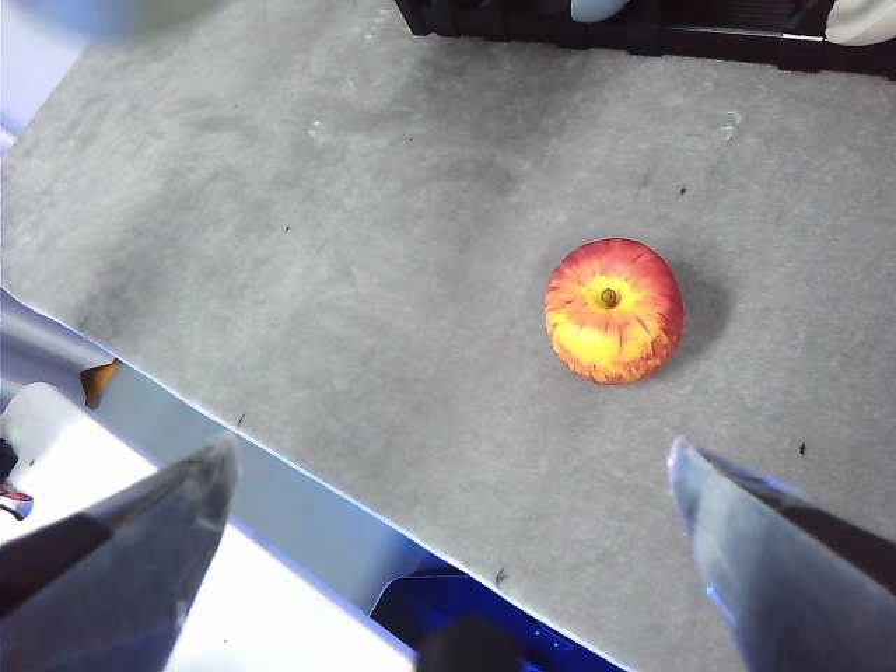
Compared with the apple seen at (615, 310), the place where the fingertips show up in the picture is lower.
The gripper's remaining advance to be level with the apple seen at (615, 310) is 0.169 metres.
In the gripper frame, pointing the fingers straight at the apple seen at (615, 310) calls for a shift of 0.075 metres to the right and 0.026 metres down.
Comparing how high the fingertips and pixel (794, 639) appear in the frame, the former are higher.
